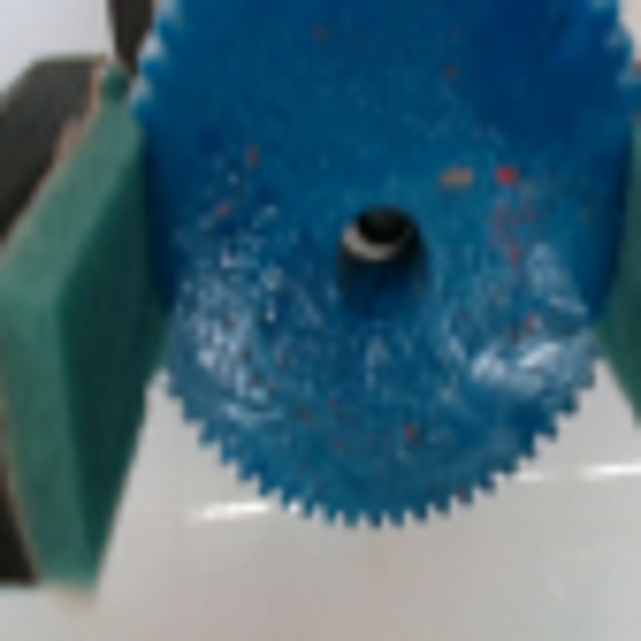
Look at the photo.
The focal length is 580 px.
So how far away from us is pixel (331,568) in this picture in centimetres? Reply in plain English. 37.6 cm.
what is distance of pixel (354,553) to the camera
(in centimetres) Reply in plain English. The camera is 37.3 cm from pixel (354,553).
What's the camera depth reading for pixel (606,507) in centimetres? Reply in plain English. Roughly 37.1 cm from the viewpoint.
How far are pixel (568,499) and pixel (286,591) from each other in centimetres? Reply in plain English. Just about 20.6 cm.
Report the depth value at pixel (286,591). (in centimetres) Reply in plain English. About 38.2 cm from the camera.
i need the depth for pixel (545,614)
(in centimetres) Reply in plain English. 39.0 cm.
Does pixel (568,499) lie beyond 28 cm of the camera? yes
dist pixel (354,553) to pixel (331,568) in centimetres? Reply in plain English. My estimate is 2.0 cm.
